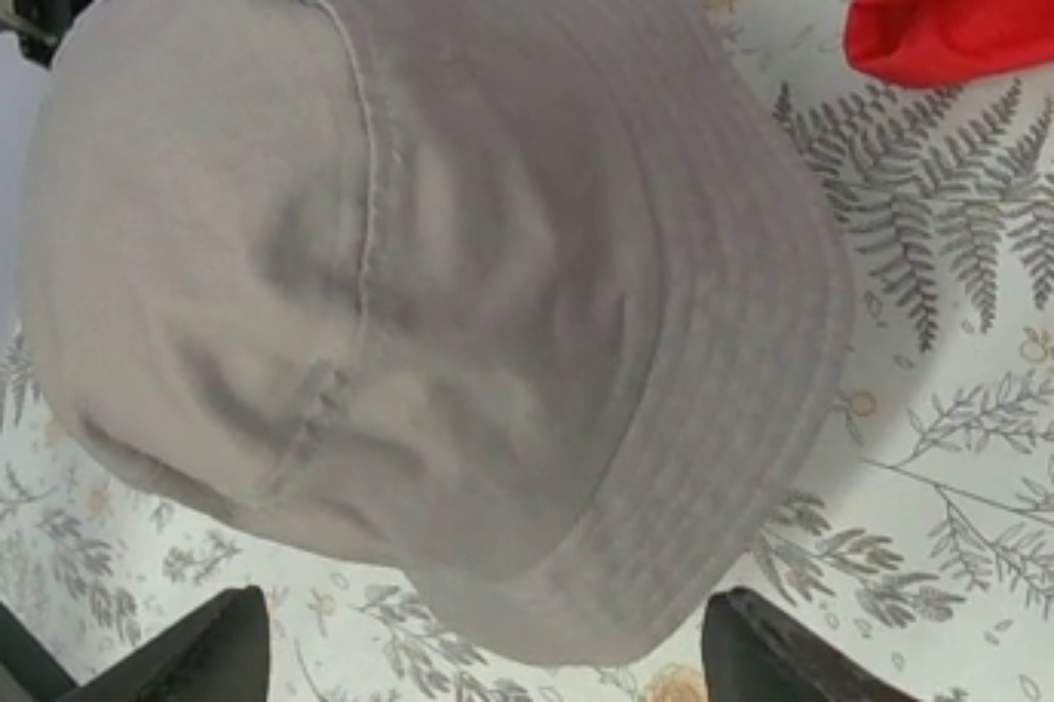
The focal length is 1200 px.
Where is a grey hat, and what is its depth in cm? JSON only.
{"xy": [436, 271], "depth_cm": 26.2}
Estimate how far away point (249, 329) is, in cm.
25.8
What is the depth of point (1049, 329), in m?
0.373
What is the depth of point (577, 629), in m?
0.326
